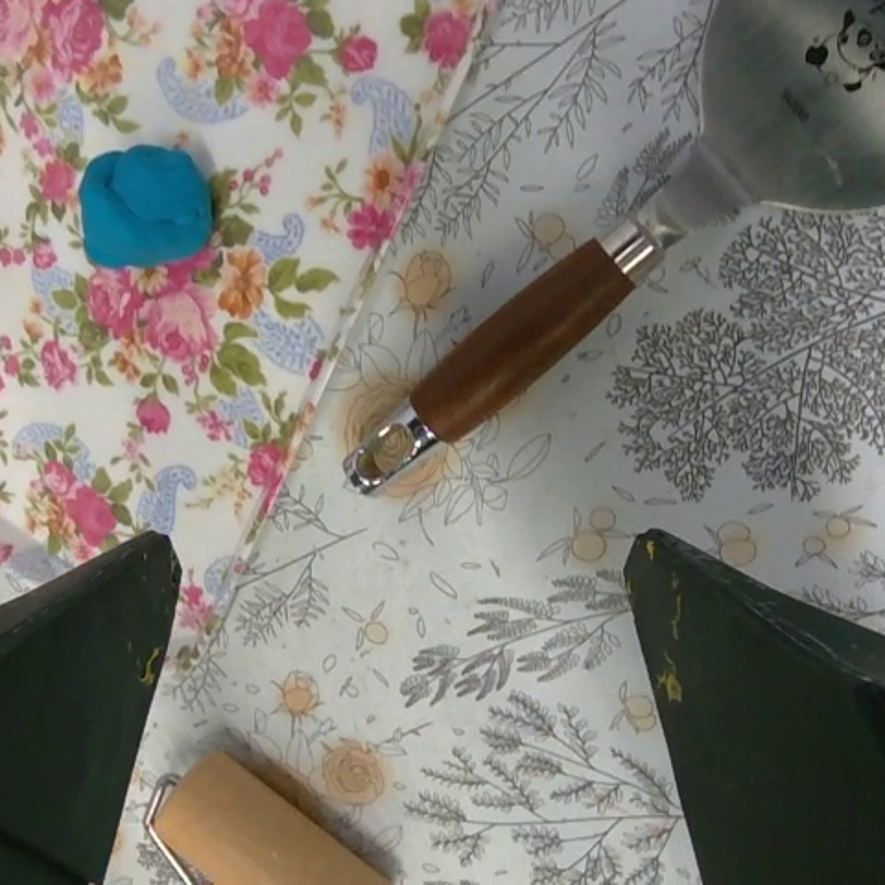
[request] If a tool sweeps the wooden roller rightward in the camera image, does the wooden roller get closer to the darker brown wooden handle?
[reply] yes
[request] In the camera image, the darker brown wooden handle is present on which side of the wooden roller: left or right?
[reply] right
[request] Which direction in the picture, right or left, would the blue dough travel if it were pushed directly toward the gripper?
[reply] right
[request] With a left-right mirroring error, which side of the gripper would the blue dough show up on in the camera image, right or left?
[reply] right
